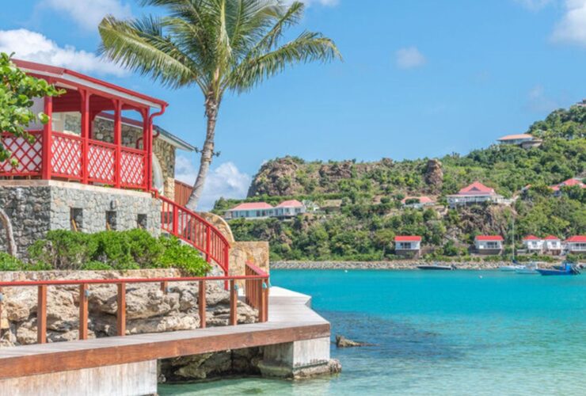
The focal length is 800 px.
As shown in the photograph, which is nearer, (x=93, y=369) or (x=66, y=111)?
(x=93, y=369)

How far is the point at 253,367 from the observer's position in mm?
15953

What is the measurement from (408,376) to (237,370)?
3833 mm

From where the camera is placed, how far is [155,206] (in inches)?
789

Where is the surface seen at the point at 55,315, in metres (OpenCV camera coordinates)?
(-3.78, 1.87, 12.74)

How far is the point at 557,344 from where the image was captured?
2527cm

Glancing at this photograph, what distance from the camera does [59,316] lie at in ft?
42.0

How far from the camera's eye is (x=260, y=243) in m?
22.1

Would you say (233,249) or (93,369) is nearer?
(93,369)

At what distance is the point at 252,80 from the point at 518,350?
11.3 metres

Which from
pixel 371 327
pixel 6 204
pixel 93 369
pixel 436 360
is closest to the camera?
pixel 93 369

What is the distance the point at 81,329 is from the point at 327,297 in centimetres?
4639

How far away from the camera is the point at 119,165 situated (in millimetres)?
18969

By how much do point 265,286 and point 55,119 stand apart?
7761 millimetres

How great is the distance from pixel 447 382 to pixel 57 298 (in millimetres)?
8218

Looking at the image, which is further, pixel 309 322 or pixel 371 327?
pixel 371 327

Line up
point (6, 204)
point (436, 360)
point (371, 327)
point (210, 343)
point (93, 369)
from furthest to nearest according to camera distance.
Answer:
point (371, 327), point (436, 360), point (6, 204), point (210, 343), point (93, 369)

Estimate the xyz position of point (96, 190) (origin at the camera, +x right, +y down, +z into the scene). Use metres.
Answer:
(-4.38, -0.17, 17.84)

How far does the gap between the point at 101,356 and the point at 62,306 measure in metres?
1.88

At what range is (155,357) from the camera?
1234 cm

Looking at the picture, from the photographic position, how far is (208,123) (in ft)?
81.0

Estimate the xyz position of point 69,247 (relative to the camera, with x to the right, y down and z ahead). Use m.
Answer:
(-4.26, 0.94, 15.25)

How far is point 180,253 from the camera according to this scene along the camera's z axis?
17.3 meters
